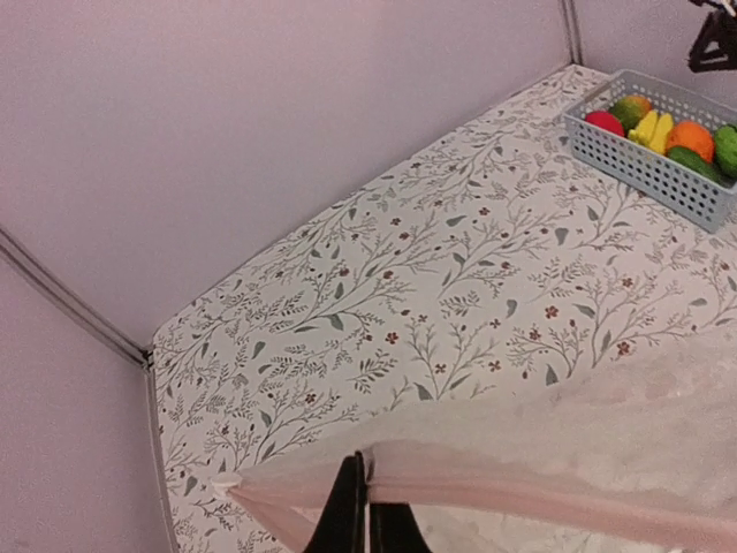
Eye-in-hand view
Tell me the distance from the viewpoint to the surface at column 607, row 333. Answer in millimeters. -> 373
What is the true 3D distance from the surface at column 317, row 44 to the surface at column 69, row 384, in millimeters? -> 665
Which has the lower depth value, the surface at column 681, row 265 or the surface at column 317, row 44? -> surface at column 681, row 265
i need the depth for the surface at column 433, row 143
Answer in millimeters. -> 727
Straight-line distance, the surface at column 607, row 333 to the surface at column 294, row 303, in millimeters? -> 437
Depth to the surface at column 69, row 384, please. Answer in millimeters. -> 476
